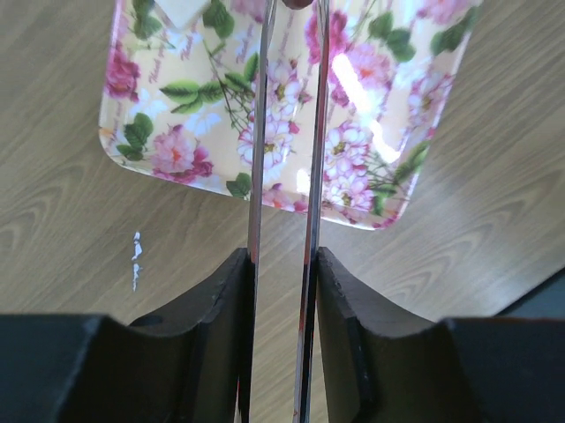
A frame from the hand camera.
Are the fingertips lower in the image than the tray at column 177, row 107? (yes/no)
yes
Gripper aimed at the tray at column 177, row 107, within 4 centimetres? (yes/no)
no
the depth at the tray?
about 23.2 centimetres
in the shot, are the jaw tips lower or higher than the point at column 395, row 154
lower
